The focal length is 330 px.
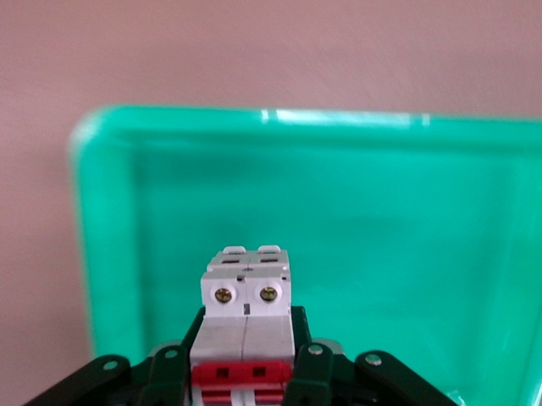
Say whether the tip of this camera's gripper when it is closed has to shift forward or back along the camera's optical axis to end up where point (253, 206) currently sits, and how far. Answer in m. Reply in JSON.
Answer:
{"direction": "forward", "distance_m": 0.079}

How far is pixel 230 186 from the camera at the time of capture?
24.0cm

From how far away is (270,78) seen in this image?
22.2 centimetres

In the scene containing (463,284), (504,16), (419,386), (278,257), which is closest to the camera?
(419,386)

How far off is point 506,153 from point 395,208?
80mm

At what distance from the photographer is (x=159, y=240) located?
252 millimetres

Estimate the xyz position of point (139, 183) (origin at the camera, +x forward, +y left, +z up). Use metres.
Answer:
(0.241, 0.099, 0.016)

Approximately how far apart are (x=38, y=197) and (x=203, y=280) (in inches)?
7.53

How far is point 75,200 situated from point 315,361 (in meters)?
0.22

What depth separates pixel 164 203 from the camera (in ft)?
0.80

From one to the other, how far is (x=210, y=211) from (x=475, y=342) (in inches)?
9.35

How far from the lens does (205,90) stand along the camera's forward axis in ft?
0.74

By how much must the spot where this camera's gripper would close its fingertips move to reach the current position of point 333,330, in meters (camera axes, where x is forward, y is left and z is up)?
(0.100, -0.059, -0.042)

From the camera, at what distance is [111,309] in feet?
0.81

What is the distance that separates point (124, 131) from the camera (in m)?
0.21

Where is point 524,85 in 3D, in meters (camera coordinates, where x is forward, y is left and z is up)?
(0.218, -0.169, 0.080)

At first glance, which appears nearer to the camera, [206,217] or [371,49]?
[371,49]

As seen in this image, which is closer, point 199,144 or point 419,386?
point 419,386

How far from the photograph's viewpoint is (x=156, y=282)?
0.854ft

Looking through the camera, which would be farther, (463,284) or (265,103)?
(463,284)

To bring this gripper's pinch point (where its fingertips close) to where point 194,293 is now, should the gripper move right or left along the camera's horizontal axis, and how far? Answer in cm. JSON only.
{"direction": "left", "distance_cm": 5.2}

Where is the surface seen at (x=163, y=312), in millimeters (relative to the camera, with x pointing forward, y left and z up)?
(266, 89, -88)

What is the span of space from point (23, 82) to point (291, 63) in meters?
0.19

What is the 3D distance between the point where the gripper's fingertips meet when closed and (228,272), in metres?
0.04

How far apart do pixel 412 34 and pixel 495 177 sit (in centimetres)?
11.6

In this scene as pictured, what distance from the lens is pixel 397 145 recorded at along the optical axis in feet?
0.73

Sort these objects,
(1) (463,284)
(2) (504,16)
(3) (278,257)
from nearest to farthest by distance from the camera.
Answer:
(3) (278,257) < (2) (504,16) < (1) (463,284)
